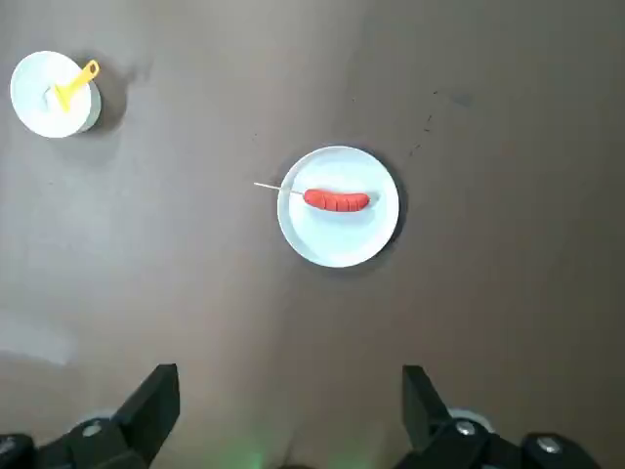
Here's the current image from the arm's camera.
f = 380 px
1. distance camera the spot at (78, 86)
A: 5.5 cm
B: 53.8 cm
C: 25.2 cm
D: 11.8 cm
B
2. distance camera the spot at (156, 79)
A: 33.7 cm
B: 165.2 cm
C: 97.2 cm
D: 57.2 cm
D
3. distance camera the spot at (399, 55)
A: 96.6 cm
B: 55.1 cm
B
4. distance camera the spot at (301, 393)
A: 101.5 cm
B: 64.5 cm
B
5. distance camera the spot at (398, 319)
A: 61.6 cm
B: 125.2 cm
A
6. distance camera the spot at (450, 360)
A: 34.4 cm
B: 62.3 cm
B
7. How far does the spot at (399, 55) sit from the spot at (78, 86)?
A: 46.6 cm
B: 84.4 cm
A
